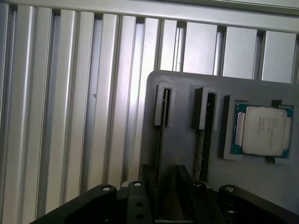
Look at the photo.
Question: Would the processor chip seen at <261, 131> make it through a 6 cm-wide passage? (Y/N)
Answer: Y

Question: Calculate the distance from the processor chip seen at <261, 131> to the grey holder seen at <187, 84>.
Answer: 7.7 cm

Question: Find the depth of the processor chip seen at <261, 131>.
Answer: 16.0 cm

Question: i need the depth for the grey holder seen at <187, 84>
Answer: 17.1 cm

